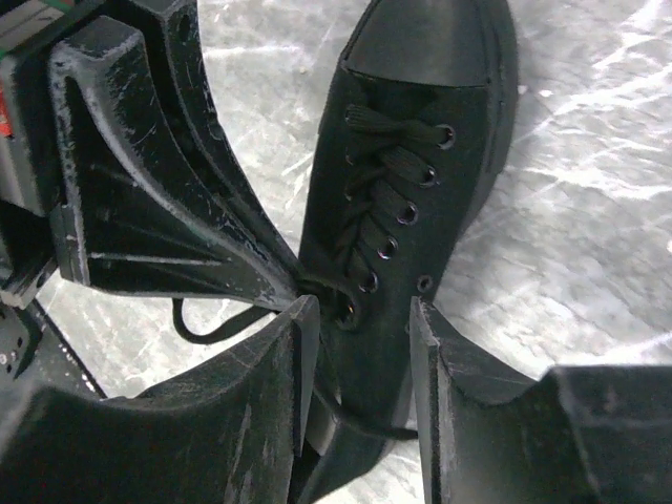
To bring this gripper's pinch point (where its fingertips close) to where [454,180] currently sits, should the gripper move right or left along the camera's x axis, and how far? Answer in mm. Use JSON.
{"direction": "right", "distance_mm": 38}

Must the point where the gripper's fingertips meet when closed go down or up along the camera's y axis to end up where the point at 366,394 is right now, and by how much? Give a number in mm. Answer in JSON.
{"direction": "down", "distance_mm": 42}

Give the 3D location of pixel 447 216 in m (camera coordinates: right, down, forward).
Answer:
(0.046, -0.014, 0.181)

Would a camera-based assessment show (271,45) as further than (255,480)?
Yes

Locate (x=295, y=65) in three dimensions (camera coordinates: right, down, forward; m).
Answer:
(-0.022, -0.105, 0.259)

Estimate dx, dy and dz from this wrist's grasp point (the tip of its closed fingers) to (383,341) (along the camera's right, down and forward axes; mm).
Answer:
(10, 19, 38)

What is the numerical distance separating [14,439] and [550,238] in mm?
203

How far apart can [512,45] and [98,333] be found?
0.364 meters

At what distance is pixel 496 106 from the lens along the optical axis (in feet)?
0.572

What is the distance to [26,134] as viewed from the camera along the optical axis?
110mm

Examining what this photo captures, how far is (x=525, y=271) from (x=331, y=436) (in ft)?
0.377

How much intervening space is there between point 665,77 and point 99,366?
0.423m

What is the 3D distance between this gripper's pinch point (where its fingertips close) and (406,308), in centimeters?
4.3

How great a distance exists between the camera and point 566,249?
0.195 m

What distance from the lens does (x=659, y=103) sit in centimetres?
17.0

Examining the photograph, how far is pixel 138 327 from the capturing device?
356 mm

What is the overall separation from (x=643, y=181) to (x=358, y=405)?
15.2 centimetres

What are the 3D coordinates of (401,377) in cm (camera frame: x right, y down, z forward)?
(2.9, 5.5, 19.9)

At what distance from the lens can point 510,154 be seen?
203mm

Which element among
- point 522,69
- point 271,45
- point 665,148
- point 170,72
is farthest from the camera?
point 271,45

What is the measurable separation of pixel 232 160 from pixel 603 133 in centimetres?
15.2

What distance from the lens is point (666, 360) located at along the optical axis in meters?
0.179

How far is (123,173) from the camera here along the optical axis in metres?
0.142

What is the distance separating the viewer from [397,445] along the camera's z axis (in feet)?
0.824

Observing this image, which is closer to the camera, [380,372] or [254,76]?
[380,372]

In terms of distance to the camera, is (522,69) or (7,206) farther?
(522,69)

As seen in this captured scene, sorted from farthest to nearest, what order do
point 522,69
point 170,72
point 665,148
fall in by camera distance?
point 522,69 → point 665,148 → point 170,72
